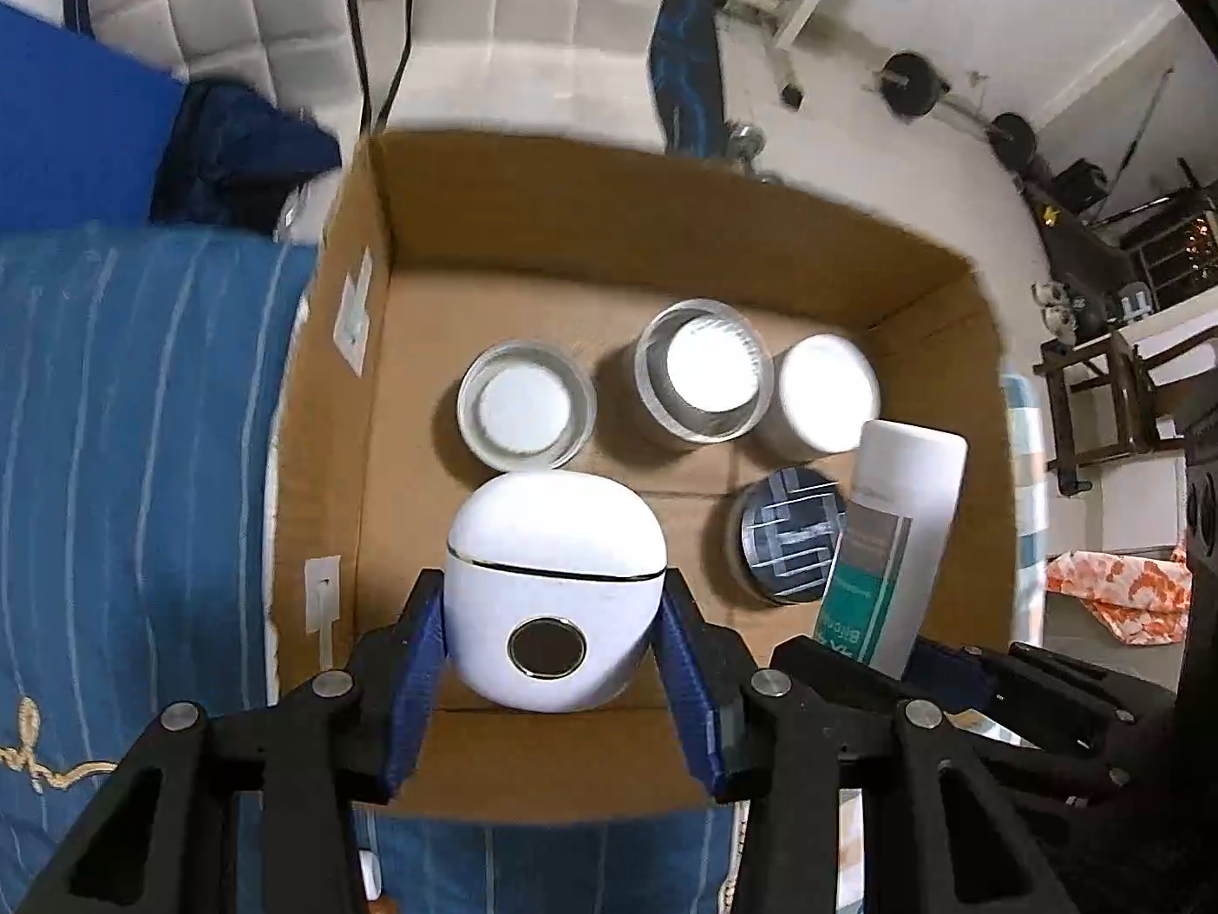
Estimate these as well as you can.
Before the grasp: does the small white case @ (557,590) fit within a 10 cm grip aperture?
yes
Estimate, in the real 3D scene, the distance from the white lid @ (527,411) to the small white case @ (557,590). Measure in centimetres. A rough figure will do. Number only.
17
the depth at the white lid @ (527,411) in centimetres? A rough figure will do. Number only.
26
